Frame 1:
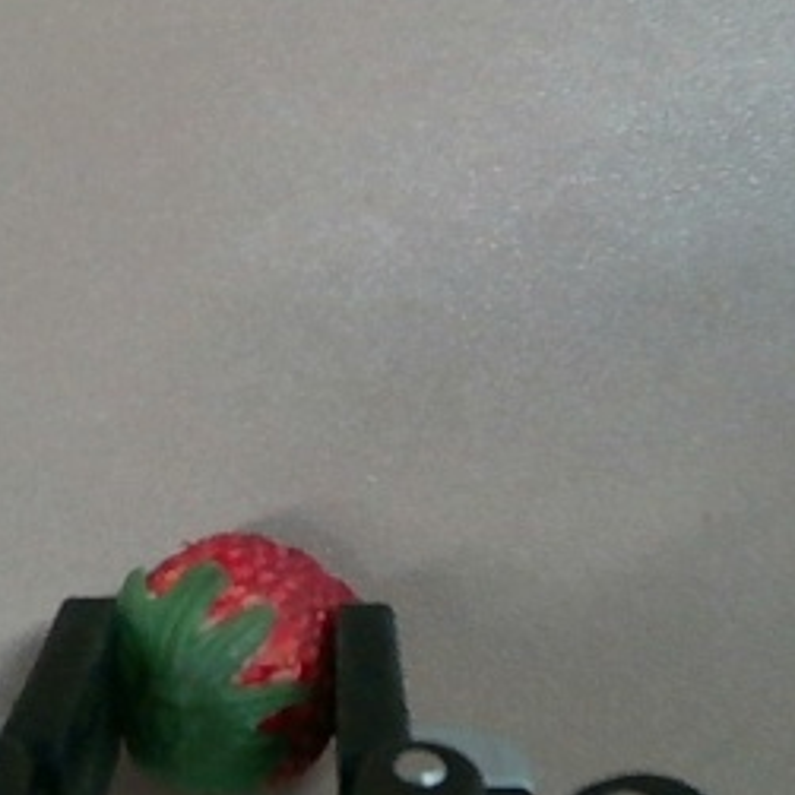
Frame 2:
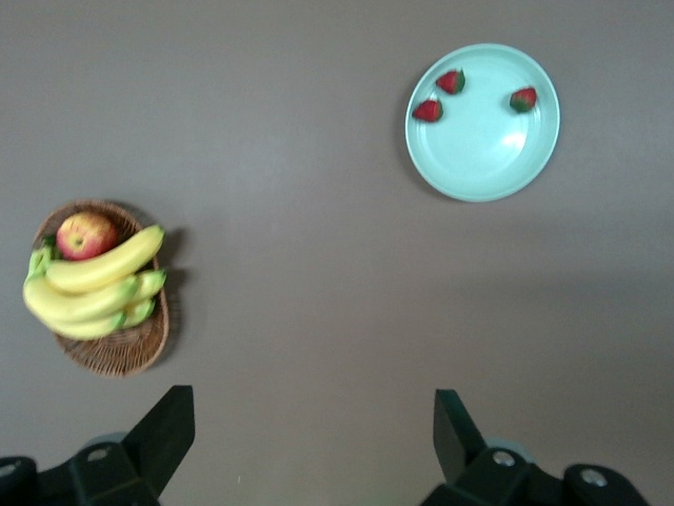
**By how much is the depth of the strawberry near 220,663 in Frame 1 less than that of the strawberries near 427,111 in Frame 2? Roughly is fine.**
393 millimeters

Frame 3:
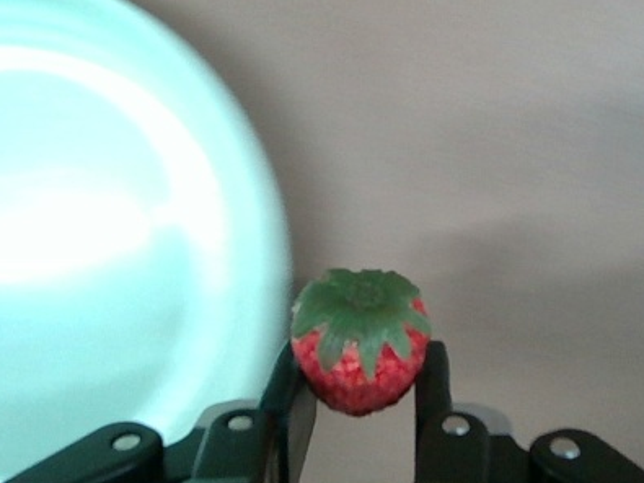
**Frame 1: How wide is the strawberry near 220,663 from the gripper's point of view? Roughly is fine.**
27 millimeters

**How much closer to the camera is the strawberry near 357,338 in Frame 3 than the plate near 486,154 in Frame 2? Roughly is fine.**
424 millimeters

